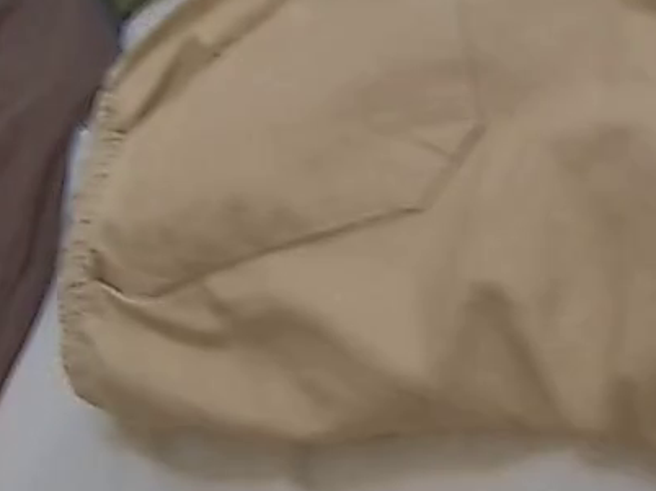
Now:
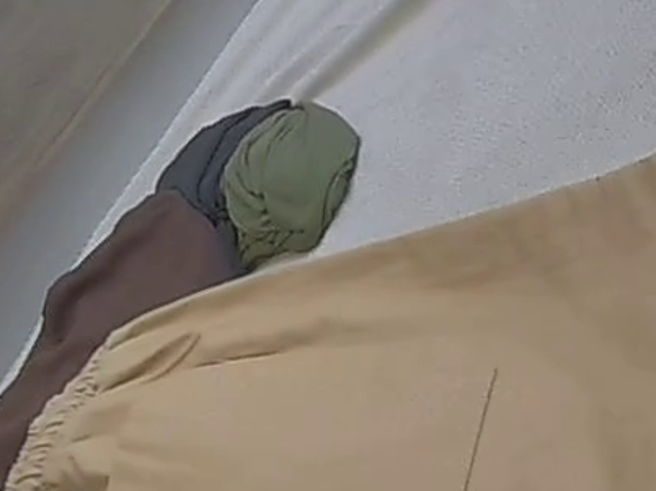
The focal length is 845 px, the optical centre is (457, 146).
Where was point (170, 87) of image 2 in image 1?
out of view
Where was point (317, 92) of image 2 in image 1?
out of view
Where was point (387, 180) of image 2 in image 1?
out of view
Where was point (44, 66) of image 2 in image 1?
out of view
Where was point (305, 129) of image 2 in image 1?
out of view
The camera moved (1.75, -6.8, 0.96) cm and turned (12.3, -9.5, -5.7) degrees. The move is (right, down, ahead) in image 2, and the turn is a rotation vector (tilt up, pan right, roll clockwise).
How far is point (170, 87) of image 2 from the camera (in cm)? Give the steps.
Same point in image 1: out of view, so can't triangulate
Depth by eye ≈ 110.9 cm
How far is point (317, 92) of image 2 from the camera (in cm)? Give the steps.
Same point in image 1: out of view, so can't triangulate
Depth by eye ≈ 68.7 cm
